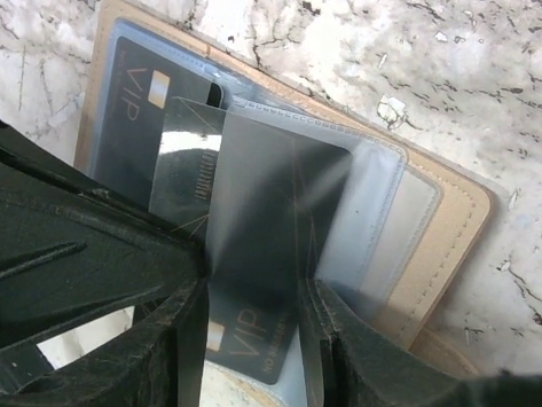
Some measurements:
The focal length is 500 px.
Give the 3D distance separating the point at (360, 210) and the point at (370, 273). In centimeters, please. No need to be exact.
approx. 2 cm

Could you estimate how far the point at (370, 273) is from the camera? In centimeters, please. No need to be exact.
approx. 14 cm

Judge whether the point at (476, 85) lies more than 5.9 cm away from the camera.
yes

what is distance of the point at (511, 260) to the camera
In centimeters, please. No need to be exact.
approx. 12 cm

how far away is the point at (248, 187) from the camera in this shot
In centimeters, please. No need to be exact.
approx. 15 cm

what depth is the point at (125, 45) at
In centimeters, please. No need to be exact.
approx. 19 cm

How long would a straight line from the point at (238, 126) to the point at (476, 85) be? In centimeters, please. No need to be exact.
approx. 7 cm

